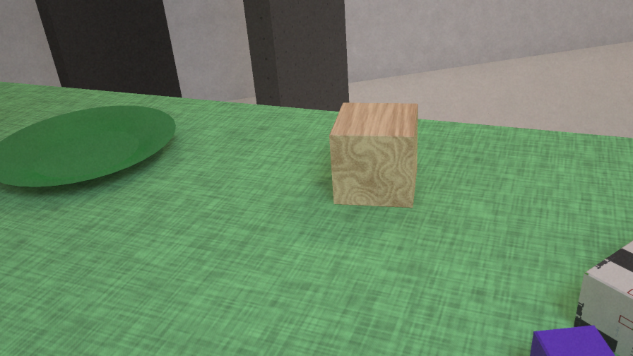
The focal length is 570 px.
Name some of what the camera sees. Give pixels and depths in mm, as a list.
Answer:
- plate [83, 145]: 556 mm
- cube [374, 154]: 408 mm

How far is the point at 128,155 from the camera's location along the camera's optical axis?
528 millimetres

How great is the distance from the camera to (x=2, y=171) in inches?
19.57

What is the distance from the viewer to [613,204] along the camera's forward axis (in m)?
0.409

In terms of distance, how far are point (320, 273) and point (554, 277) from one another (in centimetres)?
14.2

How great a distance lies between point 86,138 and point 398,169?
1.085 feet

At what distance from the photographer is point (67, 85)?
1.766 metres

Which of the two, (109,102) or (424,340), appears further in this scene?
(109,102)

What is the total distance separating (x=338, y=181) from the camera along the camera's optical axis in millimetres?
425

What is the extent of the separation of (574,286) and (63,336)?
0.300 m

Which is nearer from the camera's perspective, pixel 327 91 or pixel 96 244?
pixel 96 244

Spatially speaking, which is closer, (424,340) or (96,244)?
(424,340)

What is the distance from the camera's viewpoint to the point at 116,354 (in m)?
0.317

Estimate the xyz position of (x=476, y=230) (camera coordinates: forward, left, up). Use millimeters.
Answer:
(394, -110, -36)

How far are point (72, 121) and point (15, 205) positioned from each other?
0.476 feet

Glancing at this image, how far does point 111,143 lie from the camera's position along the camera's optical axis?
556 mm

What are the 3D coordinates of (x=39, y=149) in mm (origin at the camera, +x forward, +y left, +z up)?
(551, 266, 27)

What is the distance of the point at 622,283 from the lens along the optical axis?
0.281 meters
